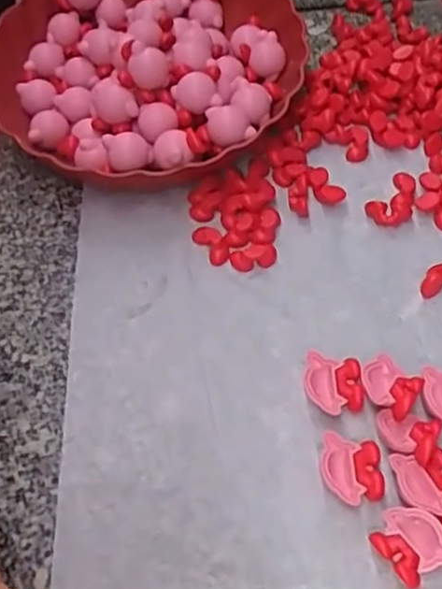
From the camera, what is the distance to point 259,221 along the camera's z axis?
45.0cm

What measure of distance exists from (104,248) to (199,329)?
9.5cm

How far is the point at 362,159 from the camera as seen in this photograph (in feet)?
1.598

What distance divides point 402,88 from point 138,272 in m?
0.241

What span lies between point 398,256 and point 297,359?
10.4cm

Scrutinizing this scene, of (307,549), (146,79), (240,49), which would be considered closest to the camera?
(307,549)

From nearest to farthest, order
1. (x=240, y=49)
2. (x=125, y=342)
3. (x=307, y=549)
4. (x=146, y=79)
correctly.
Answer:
(x=307, y=549) → (x=125, y=342) → (x=146, y=79) → (x=240, y=49)

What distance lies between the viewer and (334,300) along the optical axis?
425 millimetres

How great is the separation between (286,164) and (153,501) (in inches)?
9.75

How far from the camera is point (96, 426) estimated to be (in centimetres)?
39.3

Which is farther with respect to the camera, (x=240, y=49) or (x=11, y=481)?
(x=240, y=49)

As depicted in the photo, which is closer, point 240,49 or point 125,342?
point 125,342

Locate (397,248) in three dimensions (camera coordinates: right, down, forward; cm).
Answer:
(12.1, -3.2, 44.7)

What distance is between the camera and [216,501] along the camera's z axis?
1.208 ft

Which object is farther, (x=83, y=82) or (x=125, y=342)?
(x=83, y=82)

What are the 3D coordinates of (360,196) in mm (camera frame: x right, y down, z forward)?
(100, -71, 468)

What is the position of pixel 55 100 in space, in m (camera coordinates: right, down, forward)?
(-0.128, -0.150, 0.492)

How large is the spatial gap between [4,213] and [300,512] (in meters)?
0.290

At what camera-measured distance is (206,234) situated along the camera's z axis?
0.447 m

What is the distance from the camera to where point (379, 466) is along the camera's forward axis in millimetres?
367

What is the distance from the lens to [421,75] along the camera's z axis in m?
0.481

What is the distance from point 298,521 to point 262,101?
284 mm

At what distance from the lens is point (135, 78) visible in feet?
1.510
